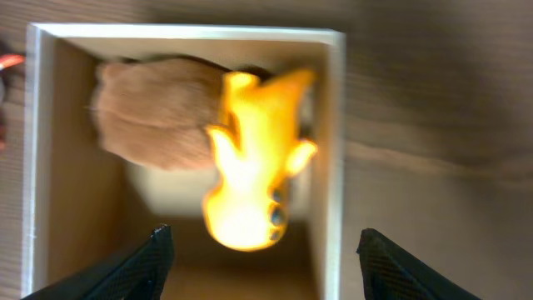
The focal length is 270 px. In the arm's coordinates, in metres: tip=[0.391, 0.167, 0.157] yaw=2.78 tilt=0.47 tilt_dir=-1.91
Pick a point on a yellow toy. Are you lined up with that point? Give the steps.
Yellow toy: at (261, 153)
Spot straight below the gripper: (265, 201)
Offset right in the image: about -0.003 m
Offset up in the image: about 0.035 m
Image right, in the arm's axes = (cos(yaw), sin(yaw)) = (cos(2.78), sin(2.78)) = (-0.935, 0.354)
Image up, in the arm's axes = (-sin(yaw), cos(yaw)) = (-0.354, -0.935)
Move = offset right * image right + offset up * image up = -0.003 * (-0.935, 0.354) + 0.035 * (-0.354, -0.935) = (-0.010, -0.034) m
Goal = tip + move = (0.391, 0.167) + (-0.010, -0.034) = (0.381, 0.133) m
Distance to move = sqrt((-0.010)^2 + (-0.034)^2) = 0.035 m
Lined up (within 0.02 m)? 0.035 >= 0.02, so no
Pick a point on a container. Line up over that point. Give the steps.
Container: at (93, 212)
Spot straight below the gripper: (265, 201)
Offset right in the image: about -0.154 m
Offset up in the image: about -0.017 m
Image right, in the arm's axes = (cos(yaw), sin(yaw)) = (cos(2.78), sin(2.78)) = (-0.935, 0.354)
Image up, in the arm's axes = (-sin(yaw), cos(yaw)) = (-0.354, -0.935)
Move = offset right * image right + offset up * image up = -0.154 * (-0.935, 0.354) + (-0.017) * (-0.354, -0.935) = (0.150, -0.039) m
Goal = tip + move = (0.391, 0.167) + (0.150, -0.039) = (0.541, 0.128) m
Distance to move = sqrt(0.150^2 + (-0.039)^2) = 0.155 m
Already lined up (within 0.02 m)? 0.155 >= 0.02, so no
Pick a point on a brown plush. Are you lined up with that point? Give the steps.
Brown plush: at (156, 101)
Spot straight below the gripper: (265, 201)
Offset right in the image: about -0.079 m
Offset up in the image: about 0.073 m
Image right, in the arm's axes = (cos(yaw), sin(yaw)) = (cos(2.78), sin(2.78)) = (-0.935, 0.354)
Image up, in the arm's axes = (-sin(yaw), cos(yaw)) = (-0.354, -0.935)
Move = offset right * image right + offset up * image up = -0.079 * (-0.935, 0.354) + 0.073 * (-0.354, -0.935) = (0.048, -0.096) m
Goal = tip + move = (0.391, 0.167) + (0.048, -0.096) = (0.439, 0.071) m
Distance to move = sqrt(0.048^2 + (-0.096)^2) = 0.107 m
Lined up (within 0.02 m)? 0.107 >= 0.02, so no
